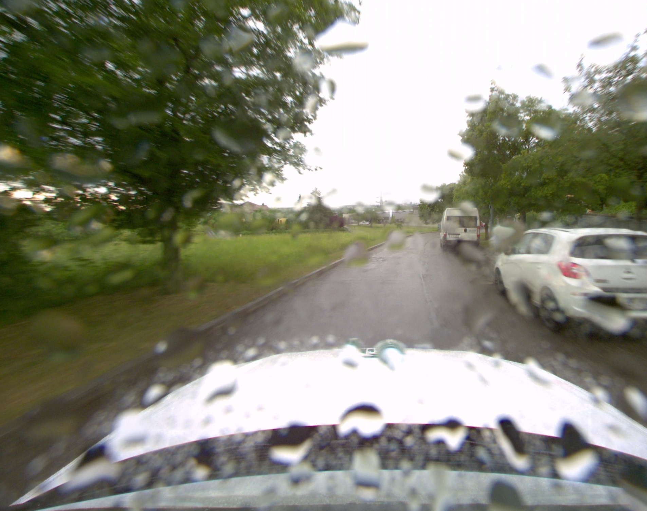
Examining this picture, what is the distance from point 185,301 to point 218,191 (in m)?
2.18

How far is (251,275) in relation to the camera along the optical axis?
30.1 feet

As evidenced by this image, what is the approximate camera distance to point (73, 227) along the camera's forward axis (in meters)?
7.61

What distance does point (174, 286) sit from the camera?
23.1ft

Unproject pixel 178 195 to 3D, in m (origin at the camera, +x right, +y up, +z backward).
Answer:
(-2.67, 1.15, -6.58)

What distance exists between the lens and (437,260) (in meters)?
13.5

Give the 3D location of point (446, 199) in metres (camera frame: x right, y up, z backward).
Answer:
(29.16, 12.99, -73.41)

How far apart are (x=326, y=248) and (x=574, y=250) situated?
1241 centimetres

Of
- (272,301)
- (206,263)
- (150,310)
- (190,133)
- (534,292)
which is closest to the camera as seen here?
(534,292)

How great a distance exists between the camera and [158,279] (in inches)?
324

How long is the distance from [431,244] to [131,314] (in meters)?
20.9

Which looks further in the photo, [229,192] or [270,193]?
[270,193]

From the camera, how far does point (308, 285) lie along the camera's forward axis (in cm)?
885

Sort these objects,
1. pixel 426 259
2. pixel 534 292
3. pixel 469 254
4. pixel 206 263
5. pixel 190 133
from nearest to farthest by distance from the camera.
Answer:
pixel 534 292, pixel 190 133, pixel 206 263, pixel 426 259, pixel 469 254

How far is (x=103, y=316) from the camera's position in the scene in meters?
5.83

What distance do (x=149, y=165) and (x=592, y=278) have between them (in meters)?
6.70

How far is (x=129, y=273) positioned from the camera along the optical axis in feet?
28.2

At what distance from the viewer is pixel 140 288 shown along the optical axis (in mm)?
7931

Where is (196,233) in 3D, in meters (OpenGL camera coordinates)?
(-2.52, 0.48, -7.14)

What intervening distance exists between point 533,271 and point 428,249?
50.8ft

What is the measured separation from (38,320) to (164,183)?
2.82 meters

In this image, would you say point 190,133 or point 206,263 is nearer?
point 190,133
